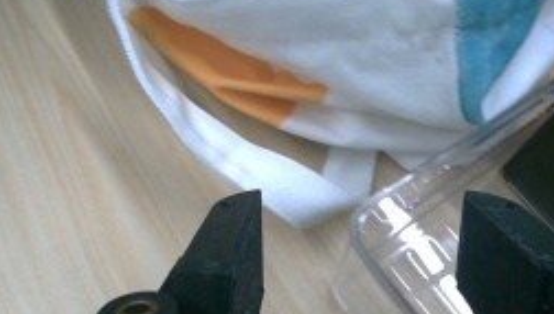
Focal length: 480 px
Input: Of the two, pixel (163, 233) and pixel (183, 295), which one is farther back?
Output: pixel (163, 233)
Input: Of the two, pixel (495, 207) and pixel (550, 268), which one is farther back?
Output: pixel (495, 207)
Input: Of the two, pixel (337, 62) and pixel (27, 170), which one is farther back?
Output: pixel (27, 170)
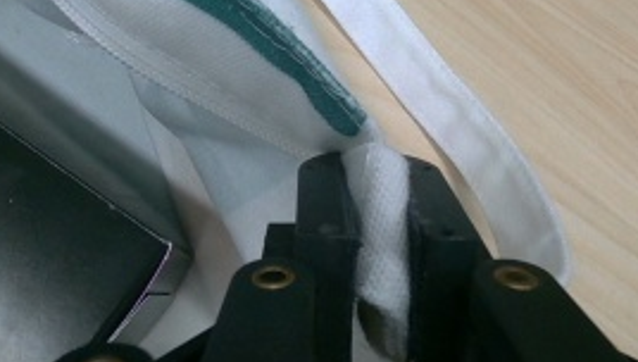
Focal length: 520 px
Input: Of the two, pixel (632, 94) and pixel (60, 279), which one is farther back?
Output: pixel (632, 94)
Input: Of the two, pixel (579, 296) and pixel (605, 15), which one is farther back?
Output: pixel (605, 15)
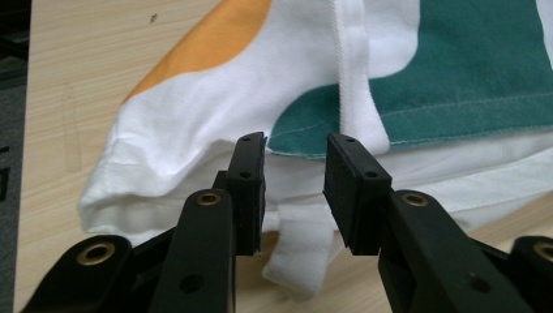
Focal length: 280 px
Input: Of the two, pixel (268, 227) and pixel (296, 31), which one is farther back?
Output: pixel (296, 31)
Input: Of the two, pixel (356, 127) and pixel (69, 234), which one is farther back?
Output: pixel (69, 234)
